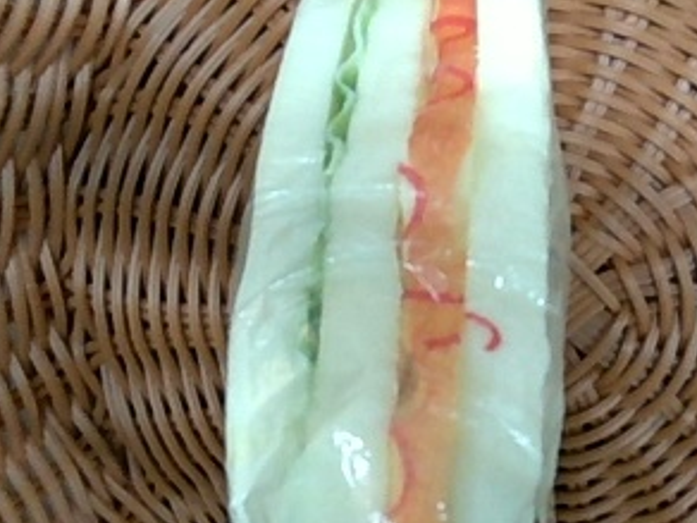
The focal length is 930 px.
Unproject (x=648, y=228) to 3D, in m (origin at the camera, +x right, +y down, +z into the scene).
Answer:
(0.068, -0.007, 0.203)

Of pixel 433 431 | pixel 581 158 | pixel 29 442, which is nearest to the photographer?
pixel 433 431

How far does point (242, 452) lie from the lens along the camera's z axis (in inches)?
5.19

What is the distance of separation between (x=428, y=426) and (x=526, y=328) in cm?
2.0

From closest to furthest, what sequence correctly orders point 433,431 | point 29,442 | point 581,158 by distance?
1. point 433,431
2. point 581,158
3. point 29,442

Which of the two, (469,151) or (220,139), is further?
(220,139)

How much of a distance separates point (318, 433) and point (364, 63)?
0.064 meters

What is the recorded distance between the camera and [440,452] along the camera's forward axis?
0.412ft

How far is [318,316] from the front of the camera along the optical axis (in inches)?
5.35

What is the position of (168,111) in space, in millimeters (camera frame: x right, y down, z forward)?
(-40, -34, 215)

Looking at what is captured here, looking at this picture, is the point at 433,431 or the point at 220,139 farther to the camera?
the point at 220,139

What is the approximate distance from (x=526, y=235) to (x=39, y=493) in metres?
0.146

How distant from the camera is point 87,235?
0.226 metres

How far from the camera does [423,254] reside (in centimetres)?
13.8

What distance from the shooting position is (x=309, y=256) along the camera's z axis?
0.141 meters

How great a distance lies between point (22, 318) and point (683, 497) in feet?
0.529

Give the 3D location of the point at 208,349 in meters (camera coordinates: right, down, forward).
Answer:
(-0.033, 0.021, 0.228)

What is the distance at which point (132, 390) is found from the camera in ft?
0.767

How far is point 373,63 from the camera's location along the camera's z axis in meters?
0.156

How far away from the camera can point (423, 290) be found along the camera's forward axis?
0.135 meters

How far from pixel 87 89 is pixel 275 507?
0.406ft

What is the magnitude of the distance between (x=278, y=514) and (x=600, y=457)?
115 mm

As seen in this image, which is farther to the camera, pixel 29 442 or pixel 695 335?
pixel 29 442
